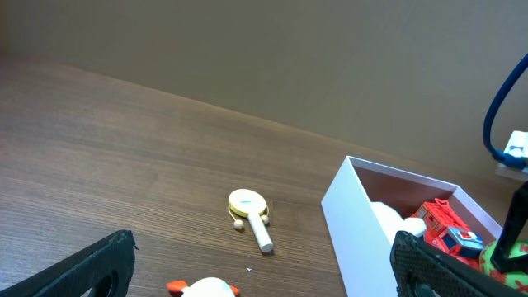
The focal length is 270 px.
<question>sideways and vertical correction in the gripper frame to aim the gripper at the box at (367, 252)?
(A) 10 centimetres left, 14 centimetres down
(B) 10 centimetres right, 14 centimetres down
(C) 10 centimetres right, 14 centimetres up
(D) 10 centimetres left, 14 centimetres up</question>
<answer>B</answer>
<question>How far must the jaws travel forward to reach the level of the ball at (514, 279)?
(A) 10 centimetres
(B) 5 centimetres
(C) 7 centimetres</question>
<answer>A</answer>
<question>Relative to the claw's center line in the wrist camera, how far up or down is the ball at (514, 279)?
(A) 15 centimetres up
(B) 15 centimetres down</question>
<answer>B</answer>
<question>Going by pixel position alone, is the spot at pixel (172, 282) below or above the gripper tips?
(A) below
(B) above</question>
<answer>A</answer>
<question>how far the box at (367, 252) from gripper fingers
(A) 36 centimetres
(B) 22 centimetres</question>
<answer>B</answer>
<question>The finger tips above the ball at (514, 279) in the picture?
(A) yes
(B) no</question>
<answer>A</answer>
